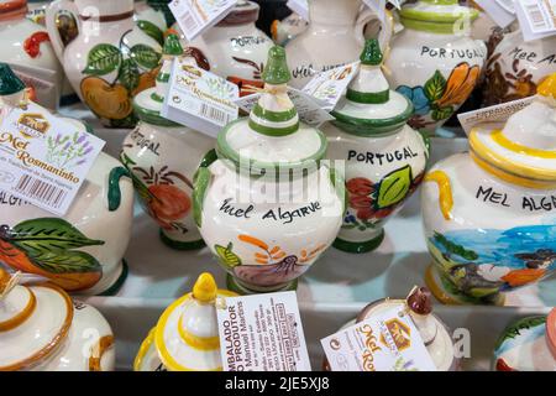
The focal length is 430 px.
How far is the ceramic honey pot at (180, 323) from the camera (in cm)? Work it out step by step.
Endpoints: (132, 364), (222, 364)
True size ~ 4.6 cm
Apparent size = 222 - 132 = 90 px
Distance = focal length * true size / apparent size = 430 * 4.6 / 90 = 22.0 cm
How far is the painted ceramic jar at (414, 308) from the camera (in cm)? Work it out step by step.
Endpoints: (347, 322), (459, 367)
True size ~ 6.4 cm
Apparent size = sqrt((459 - 347)**2 + (367 - 322)**2) = 121 px
Distance = focal length * true size / apparent size = 430 * 6.4 / 121 = 22.7 cm
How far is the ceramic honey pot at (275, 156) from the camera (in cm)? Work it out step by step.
Endpoints: (274, 45), (274, 291)
True size ~ 14.6 cm
Apparent size = 291 - 45 = 246 px
Distance = focal length * true size / apparent size = 430 * 14.6 / 246 = 25.5 cm
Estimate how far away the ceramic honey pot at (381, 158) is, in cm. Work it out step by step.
Endpoints: (366, 39), (384, 236)
True size ~ 14.4 cm
Apparent size = sqrt((384 - 366)**2 + (236 - 39)**2) = 198 px
Distance = focal length * true size / apparent size = 430 * 14.4 / 198 = 31.3 cm
